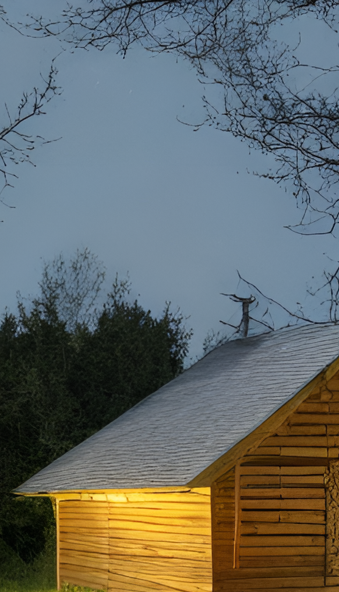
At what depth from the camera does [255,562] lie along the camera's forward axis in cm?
1607

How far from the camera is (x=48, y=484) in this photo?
74.1 feet

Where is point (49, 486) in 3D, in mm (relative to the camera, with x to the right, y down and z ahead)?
(-2608, 4164, 22301)

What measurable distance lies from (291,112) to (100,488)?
1247 centimetres

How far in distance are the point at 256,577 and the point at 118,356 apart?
15.3 meters

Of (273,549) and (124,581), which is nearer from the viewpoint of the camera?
(273,549)

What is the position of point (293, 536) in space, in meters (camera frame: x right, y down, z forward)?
(2.02, 3.90, 16.39)

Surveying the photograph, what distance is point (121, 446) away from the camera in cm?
2168

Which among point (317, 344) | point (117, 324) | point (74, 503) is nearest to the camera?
point (317, 344)

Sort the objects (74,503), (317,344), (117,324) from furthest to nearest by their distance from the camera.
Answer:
(117,324), (74,503), (317,344)

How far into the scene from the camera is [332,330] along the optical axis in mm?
19171

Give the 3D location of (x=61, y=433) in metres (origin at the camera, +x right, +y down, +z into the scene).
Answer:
(-3.10, 3.96, 29.25)

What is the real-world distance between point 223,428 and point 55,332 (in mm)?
14623

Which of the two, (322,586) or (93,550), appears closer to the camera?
(322,586)

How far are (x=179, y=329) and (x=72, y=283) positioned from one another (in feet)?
16.2

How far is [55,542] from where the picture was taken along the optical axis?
2733 cm

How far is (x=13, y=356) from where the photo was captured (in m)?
30.0

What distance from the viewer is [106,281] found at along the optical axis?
34711 millimetres

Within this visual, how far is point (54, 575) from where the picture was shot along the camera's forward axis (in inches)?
1013

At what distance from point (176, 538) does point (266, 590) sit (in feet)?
6.46

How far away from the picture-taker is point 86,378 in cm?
3064

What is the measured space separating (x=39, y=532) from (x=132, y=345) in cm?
630
